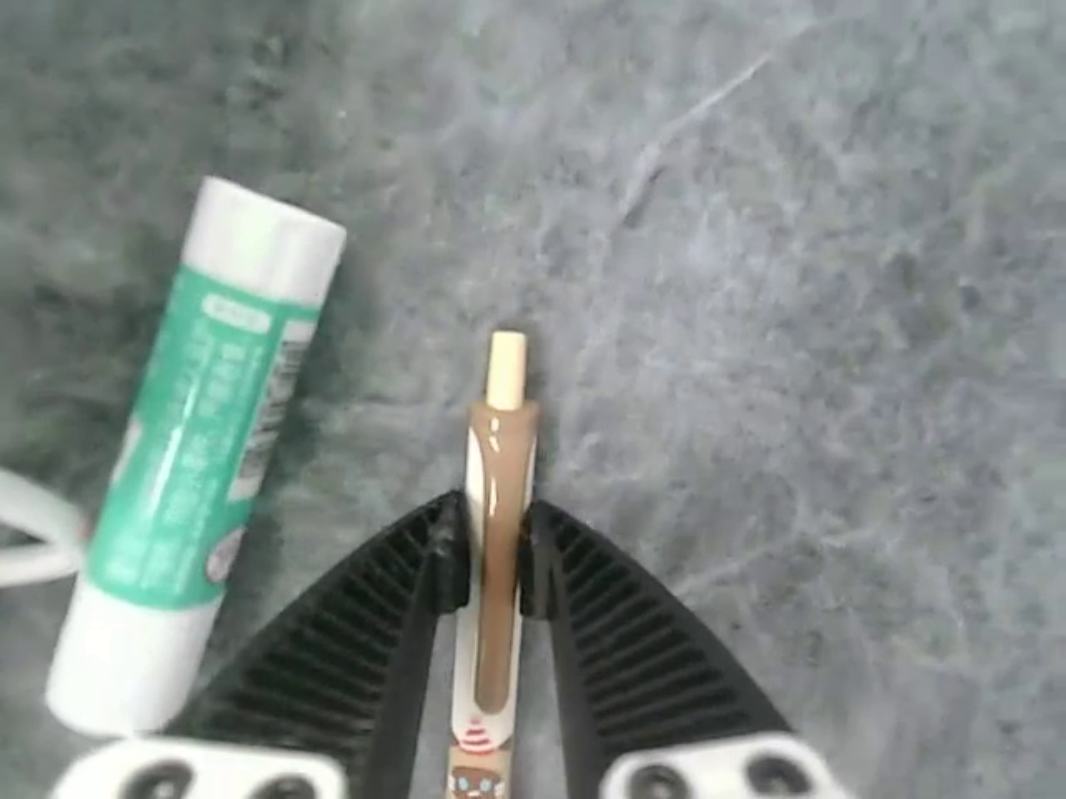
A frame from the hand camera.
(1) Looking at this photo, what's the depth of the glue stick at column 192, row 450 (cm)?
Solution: The camera is 10.3 centimeters from the glue stick at column 192, row 450.
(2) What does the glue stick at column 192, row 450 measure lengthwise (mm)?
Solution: Around 81 millimeters, longest side.
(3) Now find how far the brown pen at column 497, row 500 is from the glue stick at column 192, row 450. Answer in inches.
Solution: About 1.7 inches, straight-line.
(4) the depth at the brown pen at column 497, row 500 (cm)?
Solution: Looks like 11.5 centimeters.
